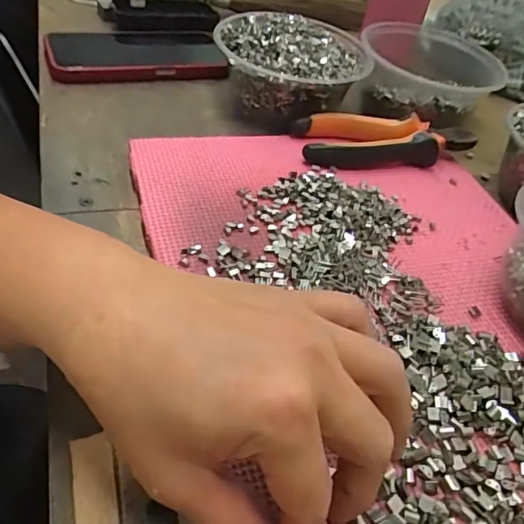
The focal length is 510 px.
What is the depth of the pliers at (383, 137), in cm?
41.2
